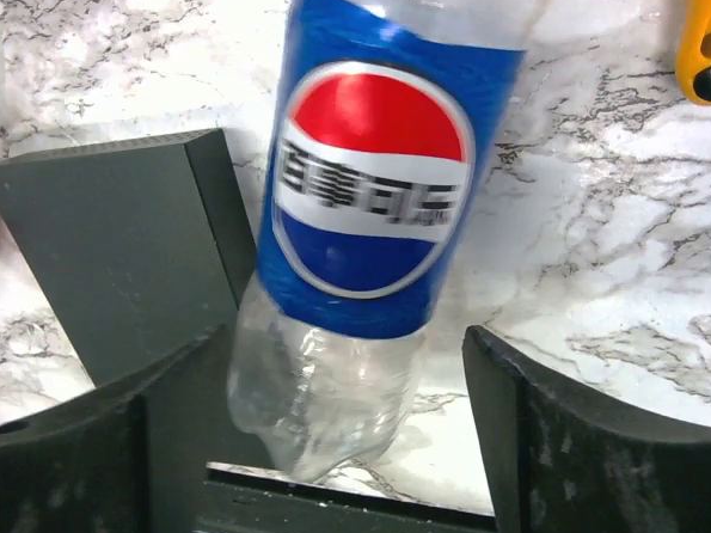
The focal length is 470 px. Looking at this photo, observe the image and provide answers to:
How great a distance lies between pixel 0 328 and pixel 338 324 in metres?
0.25

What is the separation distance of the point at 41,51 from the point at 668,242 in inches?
9.34

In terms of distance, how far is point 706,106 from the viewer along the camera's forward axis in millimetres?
131

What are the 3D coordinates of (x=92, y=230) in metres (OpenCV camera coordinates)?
(-0.103, -0.014, 0.184)

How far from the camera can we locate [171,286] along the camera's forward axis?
187 mm

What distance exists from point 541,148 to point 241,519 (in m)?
0.29

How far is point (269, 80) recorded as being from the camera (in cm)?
16.2

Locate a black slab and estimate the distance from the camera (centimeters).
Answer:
[110,249], 18.7 centimeters

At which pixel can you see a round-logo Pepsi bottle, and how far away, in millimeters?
[367, 201], 111 millimeters

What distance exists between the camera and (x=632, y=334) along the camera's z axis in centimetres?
16.9

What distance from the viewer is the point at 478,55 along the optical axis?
4.00 inches

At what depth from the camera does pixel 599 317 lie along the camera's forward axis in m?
0.17

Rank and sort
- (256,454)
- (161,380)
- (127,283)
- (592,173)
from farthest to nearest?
(256,454) → (127,283) → (592,173) → (161,380)

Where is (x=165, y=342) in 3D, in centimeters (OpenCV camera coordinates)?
(-8.3, 3.3, 20.5)

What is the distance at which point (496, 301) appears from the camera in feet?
0.58

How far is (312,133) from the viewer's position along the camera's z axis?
0.11 metres

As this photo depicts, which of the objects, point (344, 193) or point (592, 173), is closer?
point (344, 193)

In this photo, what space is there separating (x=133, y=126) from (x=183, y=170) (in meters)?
0.05

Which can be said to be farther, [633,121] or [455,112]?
[633,121]
